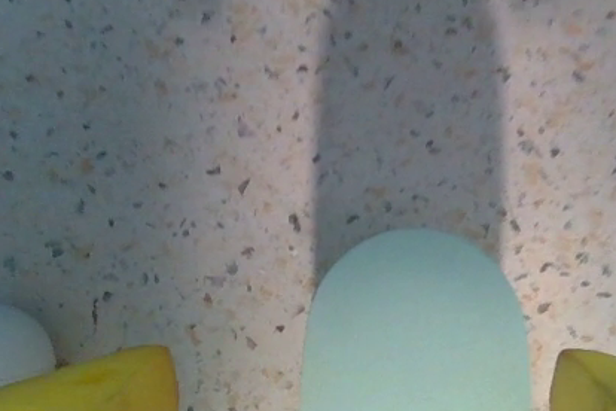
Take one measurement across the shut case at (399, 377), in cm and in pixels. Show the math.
True size ≈ 4.1 cm
Opposite edges: (301, 377), (528, 377)
Size in pixels = 528 - 301 = 227 px
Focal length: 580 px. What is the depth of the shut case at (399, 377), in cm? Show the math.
Distance from the camera = focal length · true size / size in pixels = 580 · 4.1 / 227 = 10.5 cm
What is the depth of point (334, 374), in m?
0.10
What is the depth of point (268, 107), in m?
0.14
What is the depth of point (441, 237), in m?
0.10
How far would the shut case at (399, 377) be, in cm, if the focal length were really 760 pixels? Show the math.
Distance from the camera = focal length · true size / size in pixels = 760 · 4.1 / 227 = 13.7 cm
